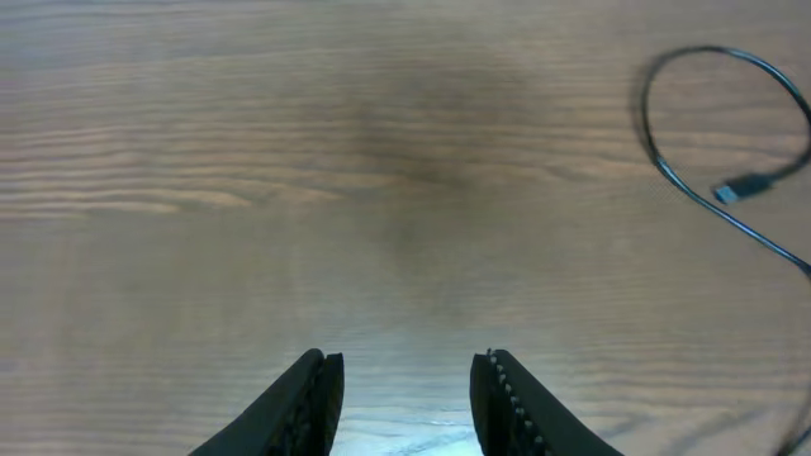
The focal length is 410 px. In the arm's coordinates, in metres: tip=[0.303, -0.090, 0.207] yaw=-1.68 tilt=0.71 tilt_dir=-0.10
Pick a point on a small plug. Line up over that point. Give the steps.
Small plug: at (741, 188)
Spot straight below the gripper: (408, 348)
Gap right in the image ≈ 0.264 m
Gap up in the image ≈ 0.125 m
Image right, in the arm's axes = (cos(yaw), sin(yaw)) = (cos(-1.68), sin(-1.68)) = (-0.109, -0.994)
Image up, in the arm's axes = (-sin(yaw), cos(yaw)) = (0.994, -0.109)
Move = gap right * image right + gap up * image up = 0.264 * (-0.109, -0.994) + 0.125 * (0.994, -0.109) = (0.095, -0.276) m
Goal = tip + move = (0.303, -0.090) + (0.095, -0.276) = (0.398, -0.366) m
Length of the move = sqrt(0.095^2 + (-0.276)^2) = 0.292 m
Lined up already (within 0.02 m)? 0.292 >= 0.02, so no
